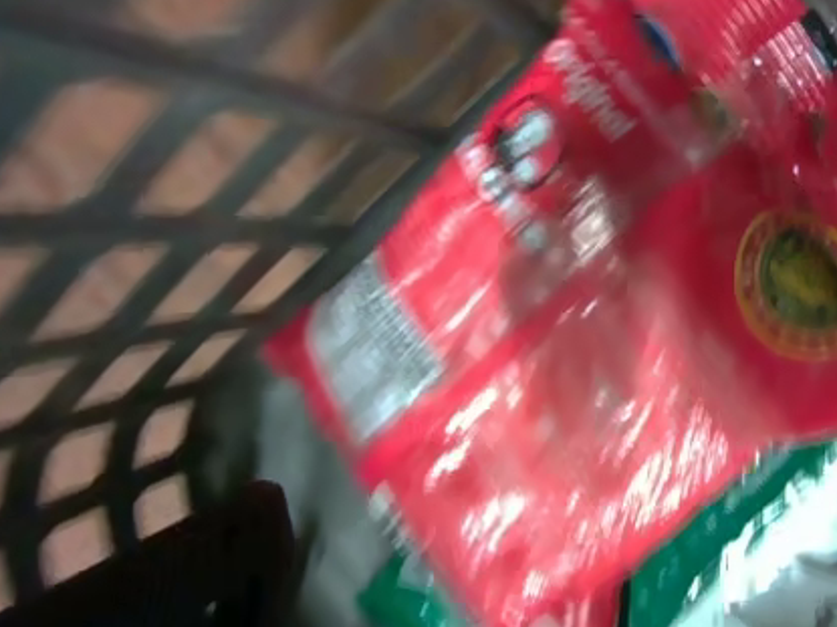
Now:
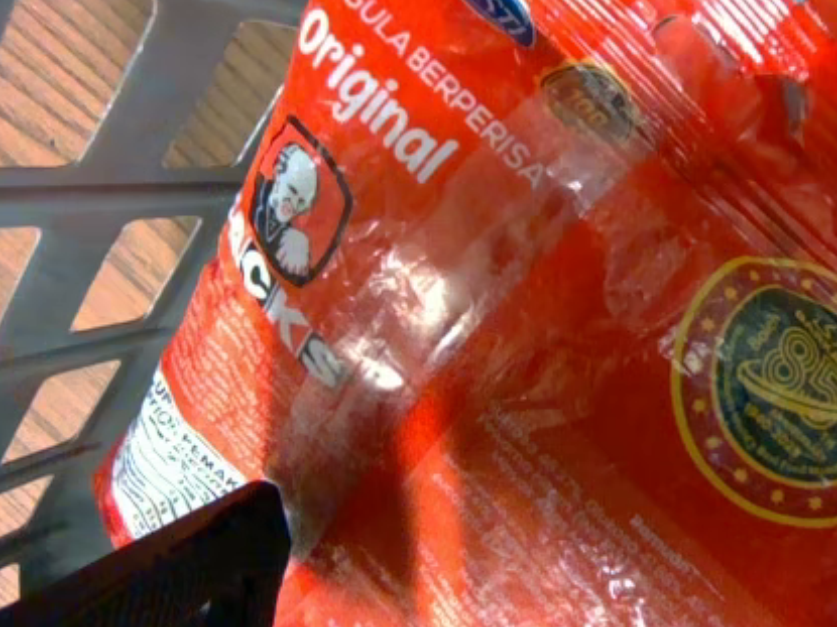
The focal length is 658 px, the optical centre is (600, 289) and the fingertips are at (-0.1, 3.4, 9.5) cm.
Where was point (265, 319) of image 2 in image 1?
[491, 212]
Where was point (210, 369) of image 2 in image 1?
[427, 248]
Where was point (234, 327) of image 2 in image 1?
[459, 219]
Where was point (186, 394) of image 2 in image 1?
[397, 266]
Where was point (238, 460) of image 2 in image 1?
[433, 311]
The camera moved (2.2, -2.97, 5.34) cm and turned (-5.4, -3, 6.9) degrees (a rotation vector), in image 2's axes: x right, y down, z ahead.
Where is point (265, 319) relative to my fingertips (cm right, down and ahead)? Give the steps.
In image 1: (491, 212)
Lens distortion: small
Without the rotation = (491, 212) rotated by (5.4, 3, -6.9) degrees = (512, 161)
Disparity in x = 512 - 265 = 247 px
Pixels from centre = 512 - 600 = -88 px
Depth = (focal length · move right - pixels from centre · move ahead) / disparity = (658 · 2.2 - (-88) · 5.34) / 247 = (1447.6 - (-469.92)) / 247 = 1917.52 / 247 = 7.8 cm
Right of the camera = (x - centre x) · depth / focal length = (265 - 600) · 7.8 / 658 = -4.0 cm
Down from the camera = (y - centre y) · depth / focal length = (319 - 289) · 7.8 / 658 = 0.4 cm
Offset = (right, down, depth) - fingertips = (-4.0, 0.4, 7.8) - (-0.1, 3.4, 9.5) = (-3.9, -3.0, -1.7) cm
Between the fingers? no
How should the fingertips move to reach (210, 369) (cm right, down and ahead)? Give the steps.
In image 1: (427, 248)
Lens distortion: small
Without the rotation = (427, 248) rotated by (5.4, 3, -6.9) degrees = (455, 205)
Disparity in x = 455 - 210 = 245 px
Pixels from centre = 455 - 600 = -145 px
Depth = (focal length · move right - pixels from centre · move ahead) / disparity = (658 · 2.2 - (-145) · 5.34) / 245 = (1447.6 - (-774.3)) / 245 = 2221.9 / 245 = 9.1 cm
Right of the camera = (x - centre x) · depth / focal length = (210 - 600) · 9.1 / 658 = -5.4 cm
Down from the camera = (y - centre y) · depth / focal length = (369 - 289) · 9.1 / 658 = 1.1 cm
Offset = (right, down, depth) - fingertips = (-5.4, 1.1, 9.1) - (-0.1, 3.4, 9.5) = (-5.3, -2.3, -0.4) cm
Between the fingers? no
